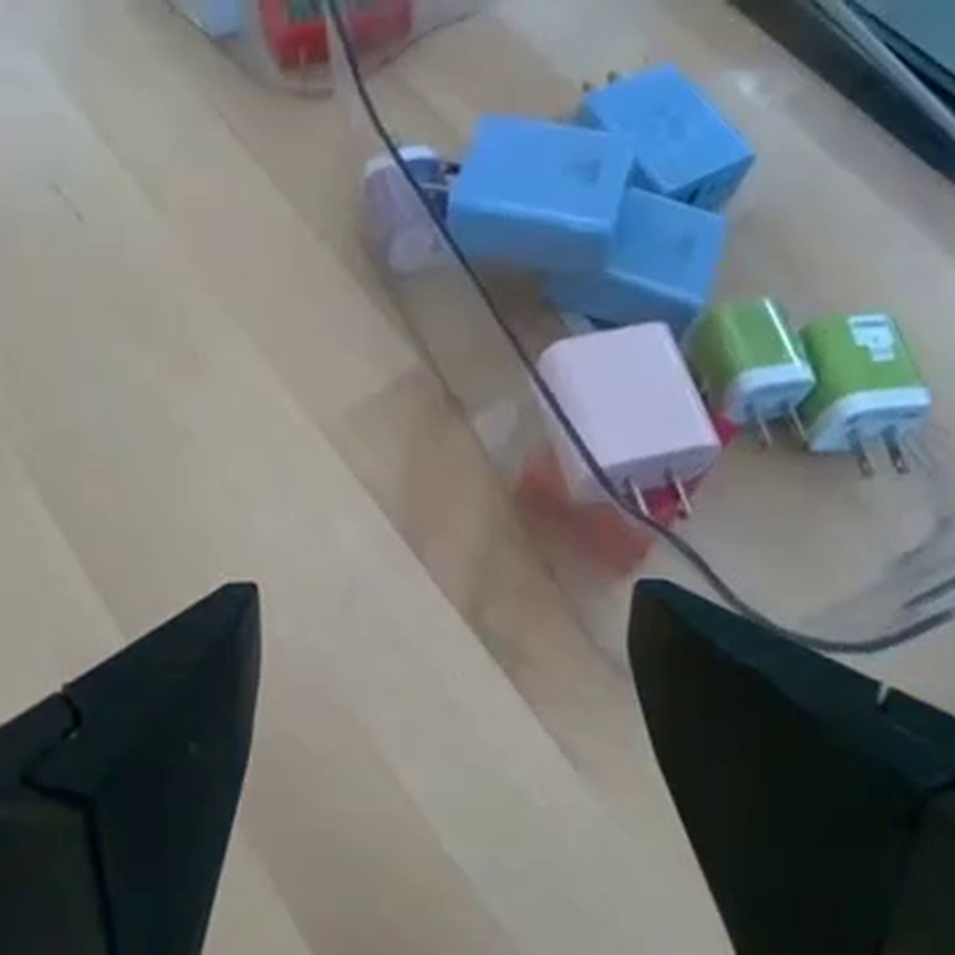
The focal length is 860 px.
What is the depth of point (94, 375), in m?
0.320
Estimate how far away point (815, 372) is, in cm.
29.2
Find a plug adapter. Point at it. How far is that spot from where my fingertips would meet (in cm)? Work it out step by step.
Where the fingertips would meet: pixel (459, 618), depth ≈ 10.9 cm
Plug adapter: pixel (866, 407), depth ≈ 28.0 cm
Forward = object depth - fingertip depth = 28.0 - 10.9 = 17.1 cm
Right of the fingertips ≈ 15.0 cm
Down from the fingertips ≈ -4.0 cm
Straight-line distance = √(forward² + right² + down²) = √(17.1² + 15.0² + (-4.0)²) = 23.1 cm
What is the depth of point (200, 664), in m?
0.080
